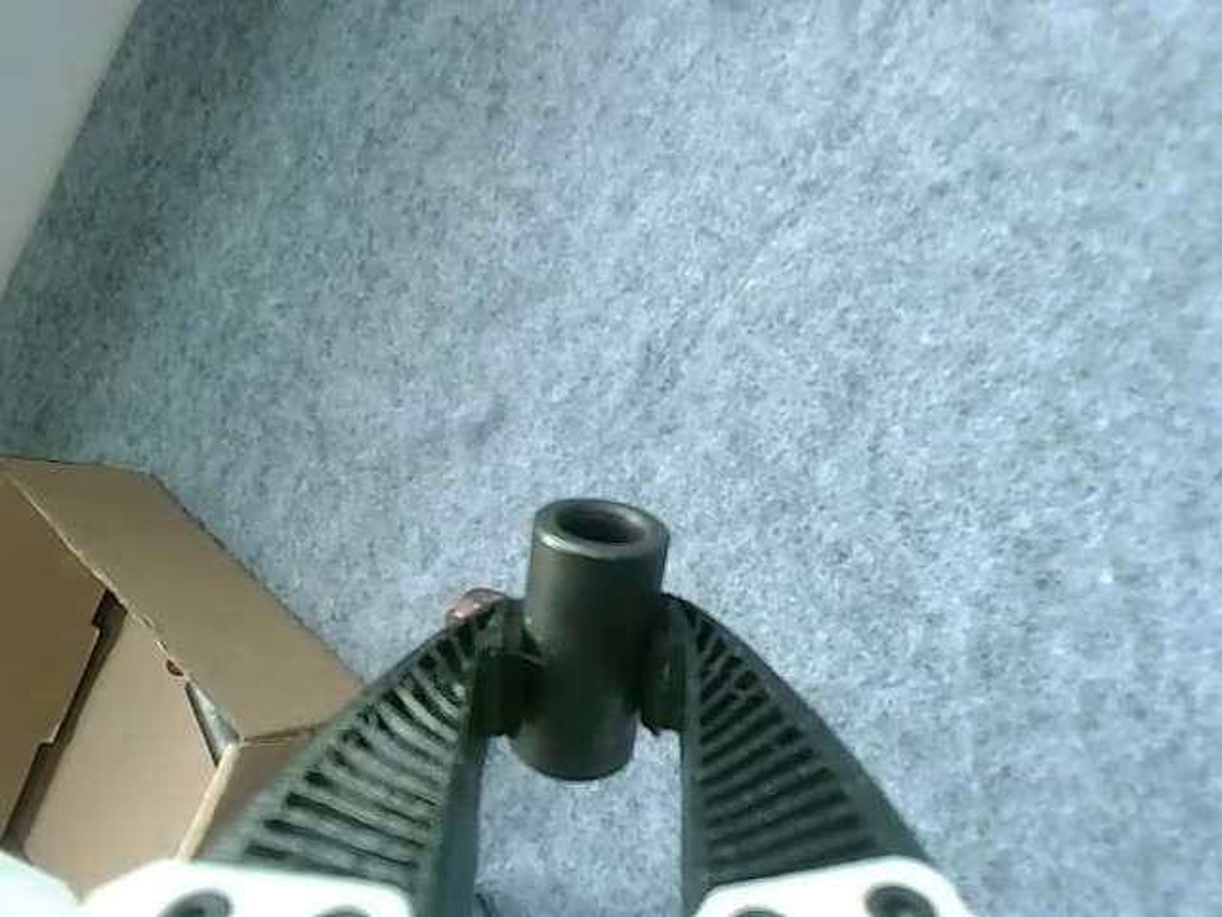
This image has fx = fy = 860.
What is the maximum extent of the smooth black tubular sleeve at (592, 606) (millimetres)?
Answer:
39 mm.
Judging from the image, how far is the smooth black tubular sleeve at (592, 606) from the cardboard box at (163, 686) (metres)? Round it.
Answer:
roughly 0.25 m
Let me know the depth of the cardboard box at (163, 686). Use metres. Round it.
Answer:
About 0.29 m.
